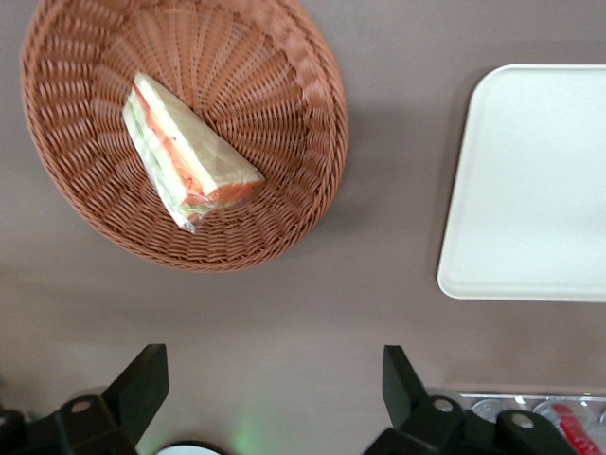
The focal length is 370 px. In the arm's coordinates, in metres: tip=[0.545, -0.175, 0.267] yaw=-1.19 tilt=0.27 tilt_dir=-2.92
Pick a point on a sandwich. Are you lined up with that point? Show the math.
Sandwich: at (185, 156)
Where the gripper would land: (301, 187)
Offset right in the picture ≈ -0.090 m
Offset up in the picture ≈ 0.049 m
Picture right, in the arm's axes = (cos(yaw), sin(yaw)) = (cos(-1.19), sin(-1.19)) = (0.372, -0.928)
Picture up, in the arm's axes = (-sin(yaw), cos(yaw)) = (0.928, 0.372)
Move = offset right × picture right + offset up × picture up = -0.090 × (0.372, -0.928) + 0.049 × (0.928, 0.372) = (0.012, 0.102) m
Target = tip + move = (0.545, -0.175) + (0.012, 0.102) = (0.557, -0.073) m
Length of the move = √(0.012² + 0.102²) = 0.103 m
Lined up (within 0.02 m)? 0.103 ≥ 0.02, so no
